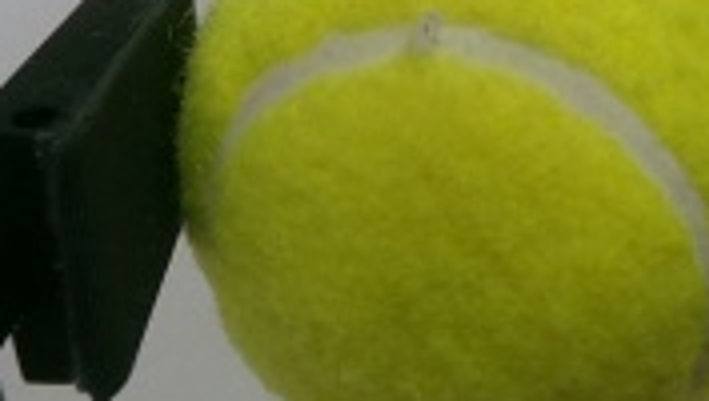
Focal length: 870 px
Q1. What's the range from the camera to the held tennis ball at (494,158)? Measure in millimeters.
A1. about 75 mm

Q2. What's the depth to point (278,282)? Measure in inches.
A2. about 3.5 in

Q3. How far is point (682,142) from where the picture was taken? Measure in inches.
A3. about 2.9 in

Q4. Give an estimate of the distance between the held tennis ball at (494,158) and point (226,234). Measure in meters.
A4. about 0.031 m

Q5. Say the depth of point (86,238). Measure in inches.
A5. about 3.2 in

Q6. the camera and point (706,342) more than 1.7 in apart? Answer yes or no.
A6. yes

